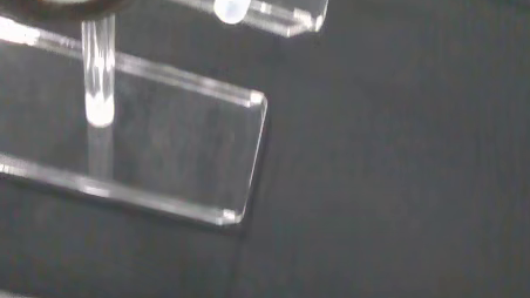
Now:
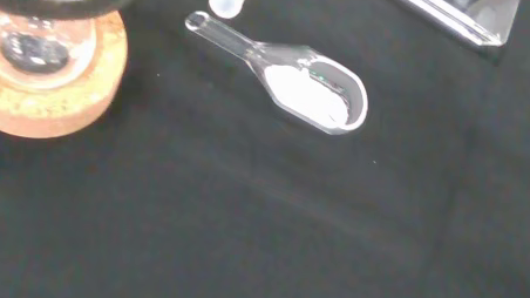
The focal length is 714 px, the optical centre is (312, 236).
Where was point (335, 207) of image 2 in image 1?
out of view
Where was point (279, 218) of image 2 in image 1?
out of view
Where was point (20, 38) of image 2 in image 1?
out of view
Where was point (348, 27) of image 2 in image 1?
[63, 249]
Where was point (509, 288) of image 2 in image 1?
out of view
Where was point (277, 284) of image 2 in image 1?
out of view
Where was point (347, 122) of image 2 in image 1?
out of view
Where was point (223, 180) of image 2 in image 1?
out of view
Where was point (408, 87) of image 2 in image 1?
[141, 290]
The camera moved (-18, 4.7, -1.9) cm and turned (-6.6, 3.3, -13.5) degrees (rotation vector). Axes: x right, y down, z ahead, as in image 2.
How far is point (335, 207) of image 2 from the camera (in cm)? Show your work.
Same point in image 1: out of view, so can't triangulate
Estimated depth ≈ 39.8 cm
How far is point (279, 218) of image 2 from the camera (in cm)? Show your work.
Same point in image 1: out of view, so can't triangulate
Estimated depth ≈ 38.4 cm
